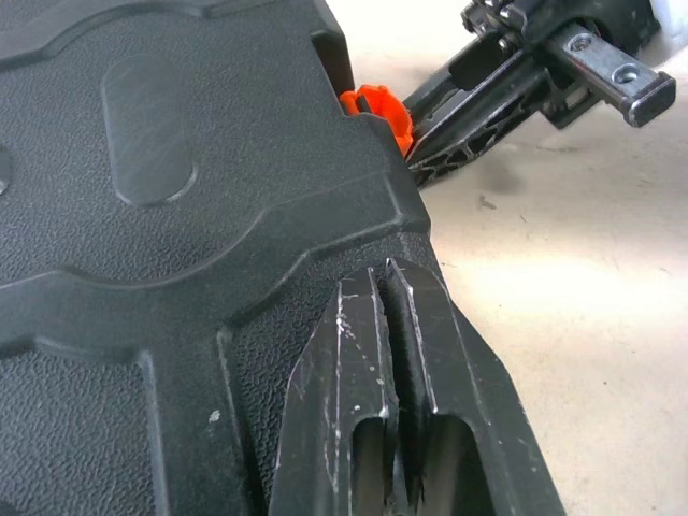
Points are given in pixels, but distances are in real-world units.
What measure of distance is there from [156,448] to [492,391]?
6.5 cm

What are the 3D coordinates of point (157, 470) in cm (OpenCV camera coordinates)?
(-3.6, 4.1, 8.1)

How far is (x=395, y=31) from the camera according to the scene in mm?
215

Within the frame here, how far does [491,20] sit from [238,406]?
143mm

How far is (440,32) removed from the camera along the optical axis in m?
0.21

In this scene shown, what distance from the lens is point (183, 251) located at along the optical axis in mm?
105

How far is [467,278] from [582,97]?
7.5 cm

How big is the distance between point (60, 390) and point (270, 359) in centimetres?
4.5

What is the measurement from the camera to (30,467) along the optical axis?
3.28 inches

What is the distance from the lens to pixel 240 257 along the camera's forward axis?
103 millimetres

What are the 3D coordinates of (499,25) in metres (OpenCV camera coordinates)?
(0.052, -0.078, 0.141)

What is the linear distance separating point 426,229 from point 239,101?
69 millimetres

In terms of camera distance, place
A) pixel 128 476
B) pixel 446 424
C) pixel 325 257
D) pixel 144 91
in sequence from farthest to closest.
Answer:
1. pixel 144 91
2. pixel 325 257
3. pixel 128 476
4. pixel 446 424

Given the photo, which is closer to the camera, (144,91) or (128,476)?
(128,476)

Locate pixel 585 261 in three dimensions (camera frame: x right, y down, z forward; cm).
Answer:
(9.0, 0.1, 15.8)

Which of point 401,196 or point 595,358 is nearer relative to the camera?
point 401,196

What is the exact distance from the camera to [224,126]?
12.5cm

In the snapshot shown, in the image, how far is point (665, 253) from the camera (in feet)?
0.52

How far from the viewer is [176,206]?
112 mm

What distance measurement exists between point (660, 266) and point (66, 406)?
0.19 meters

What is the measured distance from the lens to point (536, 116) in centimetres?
18.8

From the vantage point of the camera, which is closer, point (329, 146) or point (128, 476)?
point (128, 476)

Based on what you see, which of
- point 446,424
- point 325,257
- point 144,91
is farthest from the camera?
point 144,91
